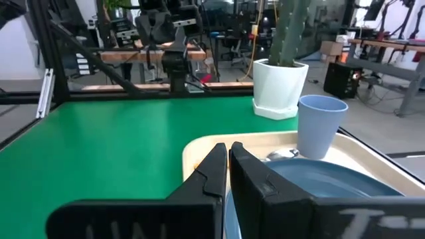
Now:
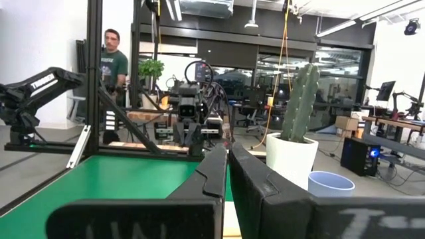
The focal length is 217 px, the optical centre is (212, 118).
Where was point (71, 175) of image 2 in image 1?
[43, 125]
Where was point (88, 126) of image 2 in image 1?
[50, 70]
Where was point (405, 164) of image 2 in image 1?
[383, 84]
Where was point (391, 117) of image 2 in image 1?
[376, 38]
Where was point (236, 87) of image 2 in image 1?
[218, 17]
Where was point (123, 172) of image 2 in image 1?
[102, 117]
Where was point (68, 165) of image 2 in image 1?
[38, 115]
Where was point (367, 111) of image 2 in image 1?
[353, 34]
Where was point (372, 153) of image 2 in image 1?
[354, 76]
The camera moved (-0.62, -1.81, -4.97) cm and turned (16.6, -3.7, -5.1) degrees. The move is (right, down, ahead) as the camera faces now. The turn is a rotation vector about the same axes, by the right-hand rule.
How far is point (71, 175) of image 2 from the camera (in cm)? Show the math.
Same point in image 1: (43, 125)
Lens distortion: small
Corrected for the turn = (43, 125) rotated by (-16.6, 3.7, 5.1) degrees = (55, 174)
Disparity in x = 55 - 71 = -16 px
Pixels from centre = 55 - 212 = -157 px
Depth = (focal length * move right - pixels from centre * move ahead) / disparity = (217 * (-0.62) - (-157) * (-4.97)) / (-16) = (-134.54 - 780.29) / (-16) = -914.83 / (-16) = 57.2 cm
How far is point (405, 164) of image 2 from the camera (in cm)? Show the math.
Same point in image 1: (383, 84)
Lens distortion: small
Corrected for the turn = (383, 84) rotated by (-16.6, 3.7, 5.1) degrees = (408, 164)
Disparity in x = 408 - 405 = 3 px, too small to triangulate
Estimated depth ~ 261.5 cm
